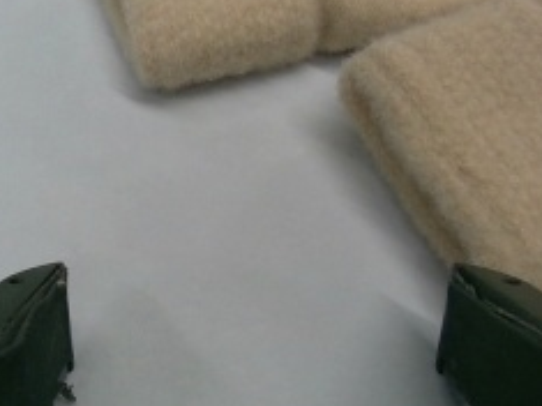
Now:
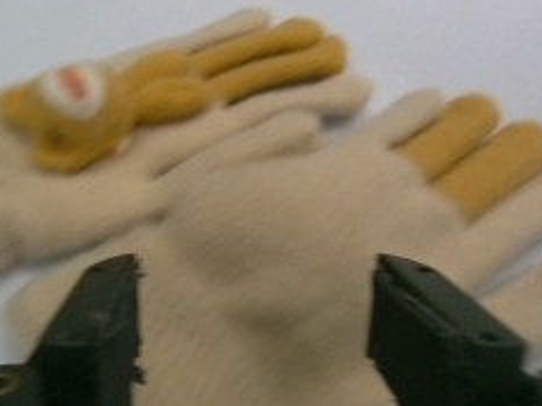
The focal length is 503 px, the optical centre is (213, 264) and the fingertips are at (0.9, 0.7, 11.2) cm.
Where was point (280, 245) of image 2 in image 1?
out of view
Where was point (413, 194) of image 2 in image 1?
out of view
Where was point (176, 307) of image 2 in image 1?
out of view
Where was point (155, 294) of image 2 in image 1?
[538, 54]
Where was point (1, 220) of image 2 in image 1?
out of view
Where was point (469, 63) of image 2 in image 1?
out of view
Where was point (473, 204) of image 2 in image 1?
out of view
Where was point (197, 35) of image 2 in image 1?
out of view
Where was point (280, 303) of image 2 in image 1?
out of view
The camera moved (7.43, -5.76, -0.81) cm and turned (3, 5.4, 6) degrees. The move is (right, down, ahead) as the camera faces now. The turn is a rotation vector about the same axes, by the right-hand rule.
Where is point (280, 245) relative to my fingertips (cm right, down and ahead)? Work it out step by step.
Same point in image 1: out of view, so can't triangulate
Depth ≈ 13.5 cm
Right of the camera = (x − centre x) × depth / focal length = (280 − 213) × 13.5 / 503 = 1.8 cm
Down from the camera = (y − centre y) × depth / focal length = (245 − 264) × 13.5 / 503 = -0.5 cm
Offset = (right, down, depth) − fingertips = (1.8, -0.5, 13.5) − (0.9, 0.7, 11.2) = (0.9, -1.2, 2.3) cm
Is that point where the fingertips would close? no
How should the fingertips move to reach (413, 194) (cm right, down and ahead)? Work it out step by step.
Same point in image 1: out of view, so can't triangulate
Depth ≈ 15.8 cm
Right of the camera = (x − centre x) × depth / focal length = (413 − 213) × 15.8 / 503 = 6.3 cm
Down from the camera = (y − centre y) × depth / focal length = (194 − 264) × 15.8 / 503 = -2.2 cm
Offset = (right, down, depth) − fingertips = (6.3, -2.2, 15.8) − (0.9, 0.7, 11.2) = (5.4, -2.9, 4.6) cm
Is that point where the fingertips would close? no
